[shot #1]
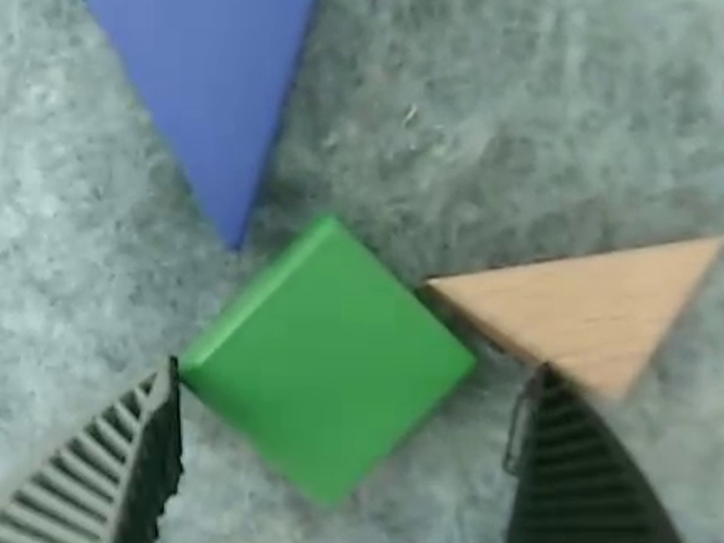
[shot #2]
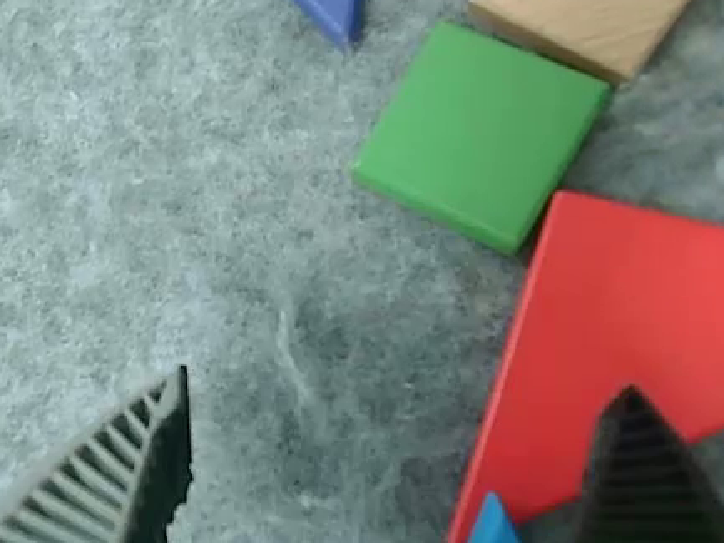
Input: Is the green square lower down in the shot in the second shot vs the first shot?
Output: No
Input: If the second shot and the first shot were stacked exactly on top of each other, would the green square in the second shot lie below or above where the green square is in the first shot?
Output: Above
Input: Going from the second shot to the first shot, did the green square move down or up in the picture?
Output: Down
